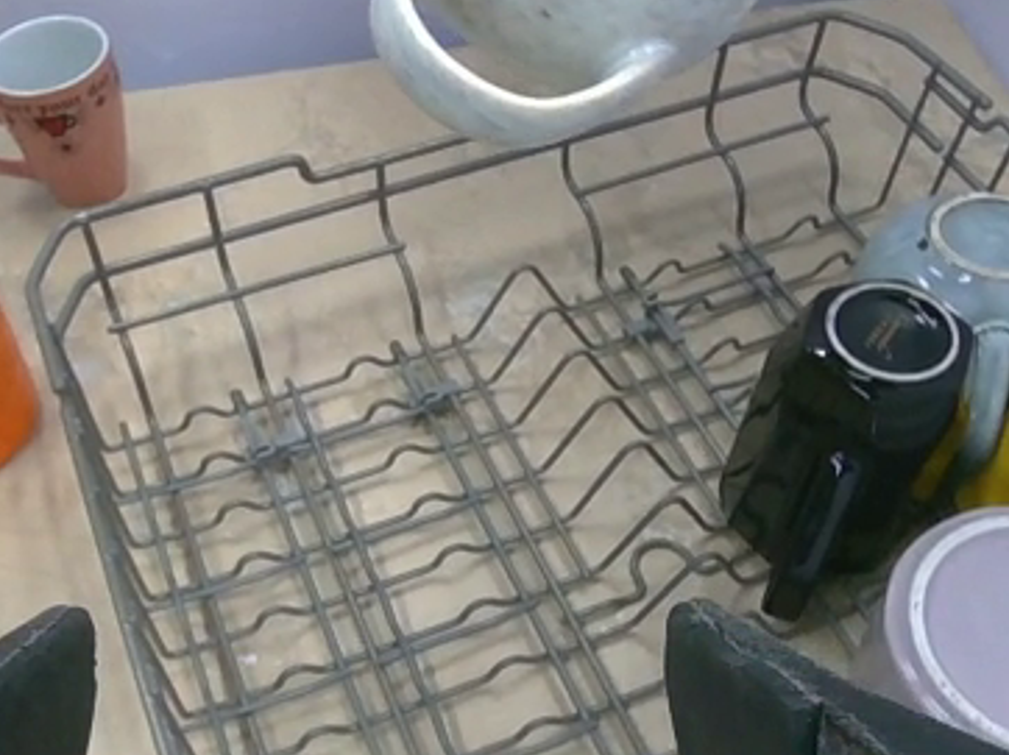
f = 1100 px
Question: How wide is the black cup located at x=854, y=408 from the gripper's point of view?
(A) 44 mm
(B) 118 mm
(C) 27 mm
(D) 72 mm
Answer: (D)

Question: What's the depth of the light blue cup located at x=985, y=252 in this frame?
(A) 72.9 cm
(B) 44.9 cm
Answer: (B)

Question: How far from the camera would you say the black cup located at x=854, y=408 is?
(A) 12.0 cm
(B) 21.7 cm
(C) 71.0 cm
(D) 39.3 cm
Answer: (D)

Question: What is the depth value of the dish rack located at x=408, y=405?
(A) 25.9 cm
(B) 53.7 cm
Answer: (B)

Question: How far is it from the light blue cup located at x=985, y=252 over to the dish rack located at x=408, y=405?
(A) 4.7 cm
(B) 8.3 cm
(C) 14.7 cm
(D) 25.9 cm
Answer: (D)

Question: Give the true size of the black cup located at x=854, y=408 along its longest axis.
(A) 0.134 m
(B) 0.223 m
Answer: (A)

